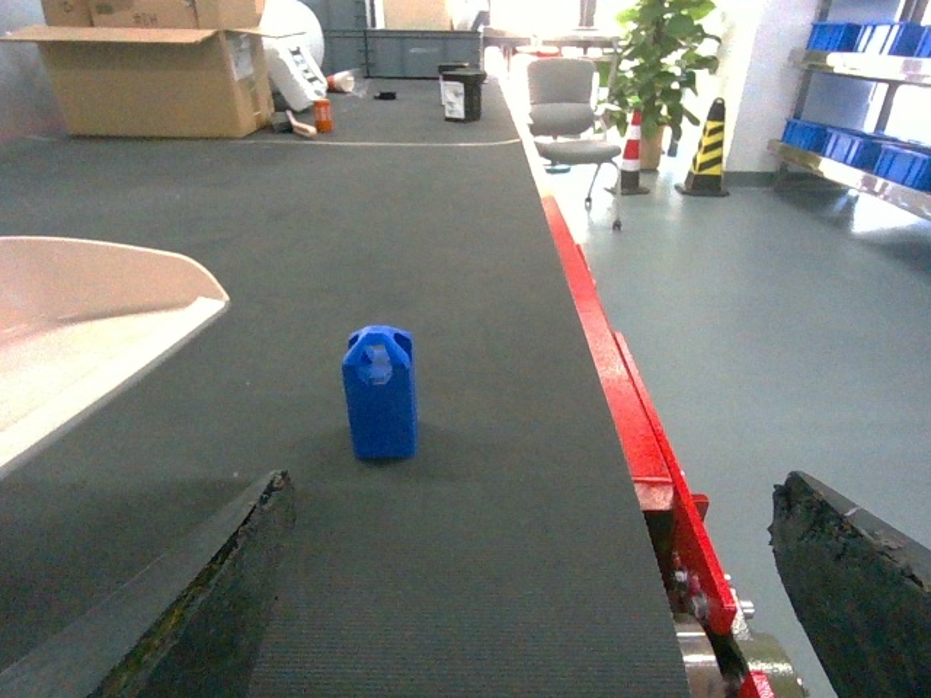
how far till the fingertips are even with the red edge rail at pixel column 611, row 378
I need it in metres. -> 0.374 m
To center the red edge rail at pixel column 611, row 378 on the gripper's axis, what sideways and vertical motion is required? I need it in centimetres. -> Right by 10.7 cm and down by 21.0 cm
